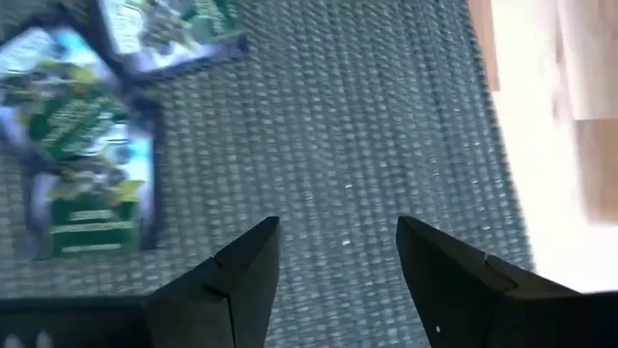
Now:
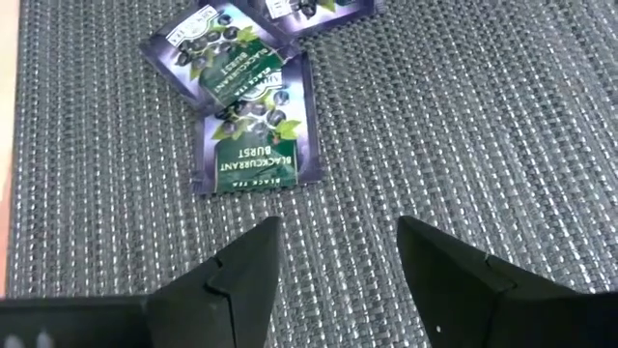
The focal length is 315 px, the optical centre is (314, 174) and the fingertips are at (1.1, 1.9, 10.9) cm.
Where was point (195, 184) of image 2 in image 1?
[26, 244]
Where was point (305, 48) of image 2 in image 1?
[158, 93]
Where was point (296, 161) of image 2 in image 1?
[136, 225]
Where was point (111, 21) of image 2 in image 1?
out of view
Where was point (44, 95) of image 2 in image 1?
out of view
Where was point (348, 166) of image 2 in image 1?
[192, 230]
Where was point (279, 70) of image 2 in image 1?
[123, 121]
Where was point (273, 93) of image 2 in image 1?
[115, 149]
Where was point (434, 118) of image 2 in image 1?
[285, 182]
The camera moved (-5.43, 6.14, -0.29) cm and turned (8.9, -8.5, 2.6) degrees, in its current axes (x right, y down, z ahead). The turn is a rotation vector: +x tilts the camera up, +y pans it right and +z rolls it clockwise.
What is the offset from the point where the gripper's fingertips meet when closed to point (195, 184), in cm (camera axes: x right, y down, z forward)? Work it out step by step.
Match in image 1: (26, 244)
Lens distortion: small
Corrected for the turn = (26, 244) rotated by (-8.9, 8.5, -2.6) degrees = (95, 298)
Disparity in y = 298 - 184 = 114 px
Pixels from centre = 298 - 174 = 124 px
Depth = (focal length · move down - pixels from centre · move ahead) / disparity = (315 · 6.14 - 124 · (-0.29)) / 114 = (1934.1 - (-35.96)) / 114 = 1970.06 / 114 = 17.3 cm
Right of the camera = (x - centre x) · depth / focal length = (195 - 314) · 17.3 / 315 = -6.5 cm
Down from the camera = (y - centre y) · depth / focal length = (184 - 174) · 17.3 / 315 = 0.5 cm
From the fingertips = (right, down, depth) - fingertips = (-6.5, 0.5, 17.3) - (1.1, 1.9, 10.9) = (-7.6, -1.4, 6.4) cm
Between the fingers? no
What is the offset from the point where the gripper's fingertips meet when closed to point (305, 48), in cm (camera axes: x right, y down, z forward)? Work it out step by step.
Match in image 1: (158, 93)
Lens distortion: small
Corrected for the turn = (158, 93) rotated by (-8.9, 8.5, -2.6) degrees = (214, 152)
Disparity in y = 152 - 48 = 104 px
Pixels from centre = 152 - 174 = -22 px
Depth = (focal length · move down - pixels from centre · move ahead) / disparity = (315 · 6.14 - (-22) · (-0.29)) / 104 = (1934.1 - 6.38) / 104 = 1927.72 / 104 = 18.5 cm
Right of the camera = (x - centre x) · depth / focal length = (305 - 314) · 18.5 / 315 = -0.5 cm
Down from the camera = (y - centre y) · depth / focal length = (48 - 174) · 18.5 / 315 = -7.4 cm
From the fingertips = (right, down, depth) - fingertips = (-0.5, -7.4, 18.5) - (1.1, 1.9, 10.9) = (-1.6, -9.3, 7.6) cm
Between the fingers? no
